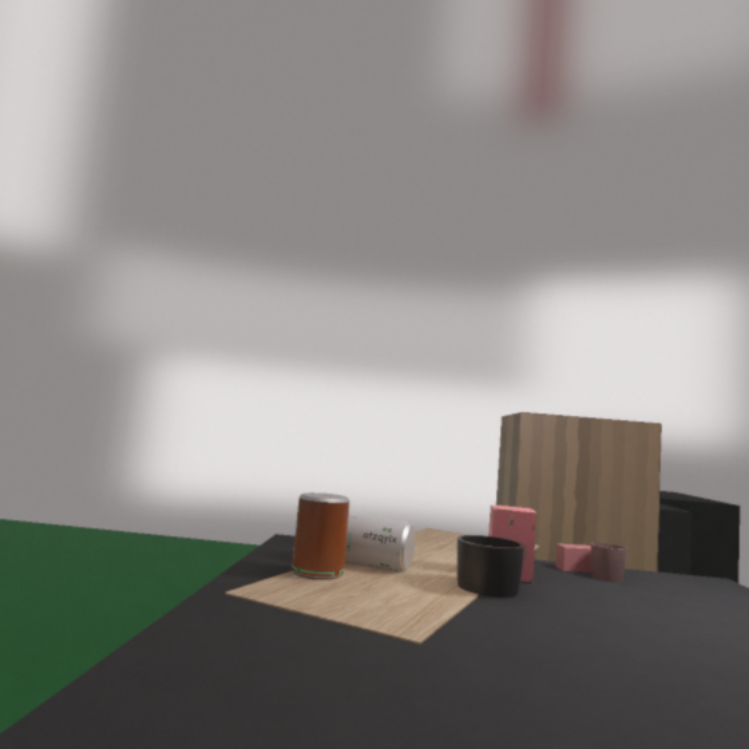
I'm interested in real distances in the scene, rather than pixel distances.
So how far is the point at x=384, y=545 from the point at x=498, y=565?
about 0.171 m
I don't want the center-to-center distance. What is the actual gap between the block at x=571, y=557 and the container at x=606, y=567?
about 0.010 m
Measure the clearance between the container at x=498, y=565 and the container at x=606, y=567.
about 0.194 m
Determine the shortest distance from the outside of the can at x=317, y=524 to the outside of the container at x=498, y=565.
about 0.159 m
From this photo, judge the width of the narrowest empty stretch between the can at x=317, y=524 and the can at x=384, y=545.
about 0.024 m
